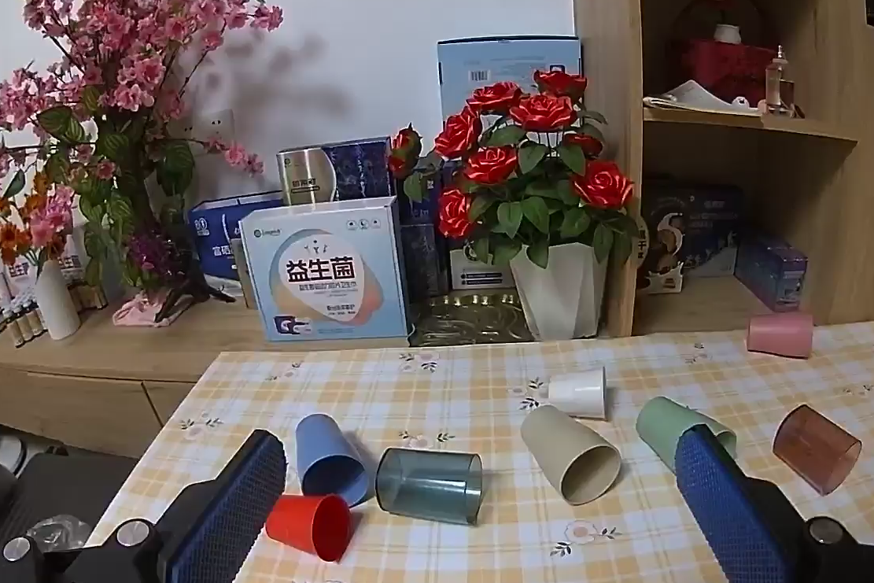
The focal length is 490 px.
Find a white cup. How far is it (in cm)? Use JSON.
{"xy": [579, 395], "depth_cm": 54.6}
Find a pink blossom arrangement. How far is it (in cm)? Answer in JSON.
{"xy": [141, 12], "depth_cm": 70.3}
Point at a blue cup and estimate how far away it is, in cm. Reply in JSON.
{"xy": [321, 437], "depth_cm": 47.0}
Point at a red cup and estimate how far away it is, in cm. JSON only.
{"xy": [304, 523], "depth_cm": 37.1}
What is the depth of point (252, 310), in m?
0.980
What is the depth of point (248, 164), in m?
0.864
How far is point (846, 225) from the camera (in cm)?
65.2
